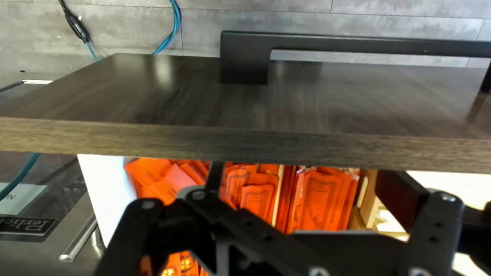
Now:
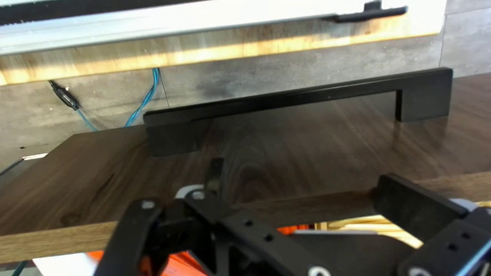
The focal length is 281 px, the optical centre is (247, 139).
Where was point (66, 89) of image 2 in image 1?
[79, 18]
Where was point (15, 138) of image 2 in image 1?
[15, 61]
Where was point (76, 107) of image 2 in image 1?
[86, 40]
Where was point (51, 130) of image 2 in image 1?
[55, 60]
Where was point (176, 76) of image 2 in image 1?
[197, 27]
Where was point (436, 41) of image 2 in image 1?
hidden
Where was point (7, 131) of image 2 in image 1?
[8, 51]
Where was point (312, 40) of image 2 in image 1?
out of view
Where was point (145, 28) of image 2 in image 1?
out of view
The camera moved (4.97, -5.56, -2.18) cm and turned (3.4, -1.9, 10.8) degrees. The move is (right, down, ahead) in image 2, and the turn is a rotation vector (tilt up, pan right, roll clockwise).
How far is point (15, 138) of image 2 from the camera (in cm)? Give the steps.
Match in image 1: (15, 61)
Lens distortion: small
Corrected for the turn = (15, 61) rotated by (-3.4, 1.9, -10.8) degrees = (24, 122)
Parallax in y = 122 - 138 = -16 px
Pixels from centre = 122 - 139 = -17 px
Depth = (focal length * move down - pixels from centre * move ahead) / parallax = (281 * (-5.56) - (-17) * (-2.18)) / (-16) = (-1562.36 - 37.06) / (-16) = -1599.42 / (-16) = 100.0 cm
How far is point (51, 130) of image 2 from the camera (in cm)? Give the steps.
Match in image 1: (55, 60)
Lens distortion: small
Corrected for the turn = (55, 60) rotated by (-3.4, 1.9, -10.8) degrees = (61, 114)
Parallax in y = 114 - 130 = -16 px
Pixels from centre = 114 - 139 = -25 px
Depth = (focal length * move down - pixels from centre * move ahead) / parallax = (281 * (-5.56) - (-25) * (-2.18)) / (-16) = (-1562.36 - 54.5) / (-16) = -1616.86 / (-16) = 101.1 cm
